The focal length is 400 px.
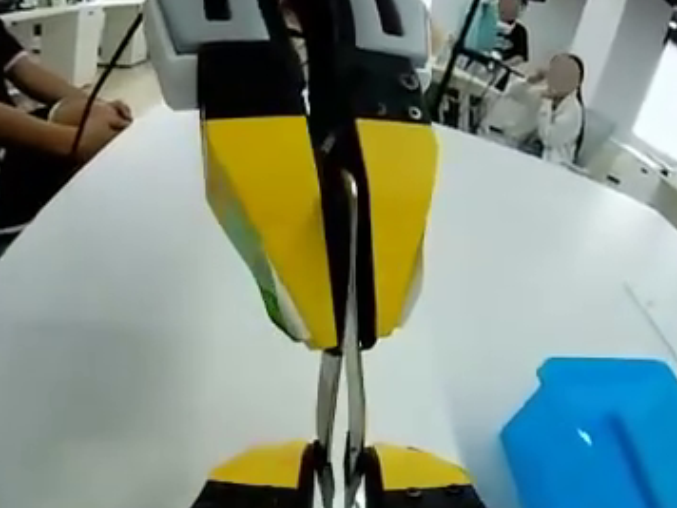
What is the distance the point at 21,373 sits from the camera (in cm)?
13.6

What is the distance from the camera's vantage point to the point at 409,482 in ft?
0.268

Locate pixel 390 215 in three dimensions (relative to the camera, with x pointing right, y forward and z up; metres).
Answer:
(0.011, 0.081, 0.008)

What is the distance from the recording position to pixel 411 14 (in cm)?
10.0

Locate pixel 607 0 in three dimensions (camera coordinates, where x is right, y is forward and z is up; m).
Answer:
(2.740, 2.816, 2.627)

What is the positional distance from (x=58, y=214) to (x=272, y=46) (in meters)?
0.239

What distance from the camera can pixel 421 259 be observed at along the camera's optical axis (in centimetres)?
8.3

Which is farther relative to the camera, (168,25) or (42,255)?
(42,255)

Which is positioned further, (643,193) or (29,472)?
(643,193)

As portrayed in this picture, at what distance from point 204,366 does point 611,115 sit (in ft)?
14.653

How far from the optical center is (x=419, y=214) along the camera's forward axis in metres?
0.083

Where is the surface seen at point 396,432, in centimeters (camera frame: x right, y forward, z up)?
(2.7, 17.4, -8.3)

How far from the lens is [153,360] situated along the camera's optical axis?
17.0 centimetres

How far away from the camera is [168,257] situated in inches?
9.12

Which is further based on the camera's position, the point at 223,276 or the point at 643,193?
the point at 643,193

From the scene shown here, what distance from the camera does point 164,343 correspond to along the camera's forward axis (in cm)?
18.1

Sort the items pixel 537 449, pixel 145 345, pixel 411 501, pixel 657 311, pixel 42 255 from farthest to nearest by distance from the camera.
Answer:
pixel 657 311 > pixel 42 255 > pixel 145 345 > pixel 537 449 > pixel 411 501

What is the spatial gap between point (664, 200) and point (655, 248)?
2512mm

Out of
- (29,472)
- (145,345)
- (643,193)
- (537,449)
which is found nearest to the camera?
(29,472)

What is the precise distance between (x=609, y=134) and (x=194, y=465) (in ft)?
8.298

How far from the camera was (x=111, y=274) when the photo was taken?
20.5cm

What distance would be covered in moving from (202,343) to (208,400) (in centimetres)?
3.4

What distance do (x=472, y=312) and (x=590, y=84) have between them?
415.1 centimetres
